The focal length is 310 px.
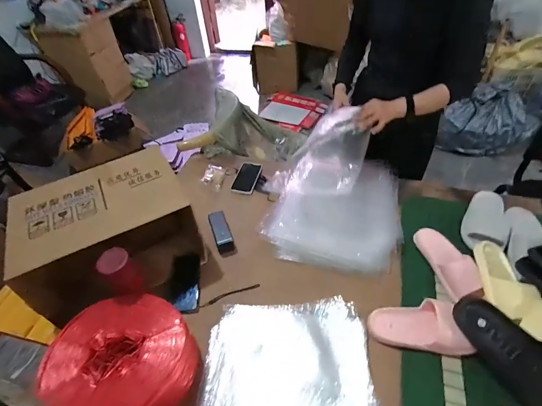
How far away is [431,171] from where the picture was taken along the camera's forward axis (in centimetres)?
252.0

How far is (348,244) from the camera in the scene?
2.848 feet

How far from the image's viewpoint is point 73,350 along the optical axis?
0.642m

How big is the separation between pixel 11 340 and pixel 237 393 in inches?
53.56

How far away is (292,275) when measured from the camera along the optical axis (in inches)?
34.38

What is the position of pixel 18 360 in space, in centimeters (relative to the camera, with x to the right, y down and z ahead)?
(-111.3, 69.5, 136.0)

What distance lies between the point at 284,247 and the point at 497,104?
215.0cm

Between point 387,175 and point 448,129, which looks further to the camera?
point 448,129

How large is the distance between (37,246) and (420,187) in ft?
3.771

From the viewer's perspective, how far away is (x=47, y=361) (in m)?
0.620

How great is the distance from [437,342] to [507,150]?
7.058ft

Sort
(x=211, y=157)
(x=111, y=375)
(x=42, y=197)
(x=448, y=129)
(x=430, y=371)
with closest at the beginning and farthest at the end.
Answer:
1. (x=111, y=375)
2. (x=430, y=371)
3. (x=42, y=197)
4. (x=211, y=157)
5. (x=448, y=129)

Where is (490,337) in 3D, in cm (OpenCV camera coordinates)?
(46.1, 28.2, 66.6)

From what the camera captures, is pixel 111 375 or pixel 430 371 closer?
pixel 111 375

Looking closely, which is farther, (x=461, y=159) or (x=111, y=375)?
(x=461, y=159)

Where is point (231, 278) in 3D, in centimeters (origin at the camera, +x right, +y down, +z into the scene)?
(-11.1, 21.3, 87.5)

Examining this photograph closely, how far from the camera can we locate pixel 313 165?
955 millimetres

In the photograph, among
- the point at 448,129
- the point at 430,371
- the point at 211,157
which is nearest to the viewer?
the point at 430,371

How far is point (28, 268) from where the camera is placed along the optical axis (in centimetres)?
64.9

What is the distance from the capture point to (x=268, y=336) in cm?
73.2

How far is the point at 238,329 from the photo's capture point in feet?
2.459

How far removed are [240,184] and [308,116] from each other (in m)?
1.882

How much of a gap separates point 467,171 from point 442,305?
206.5 cm
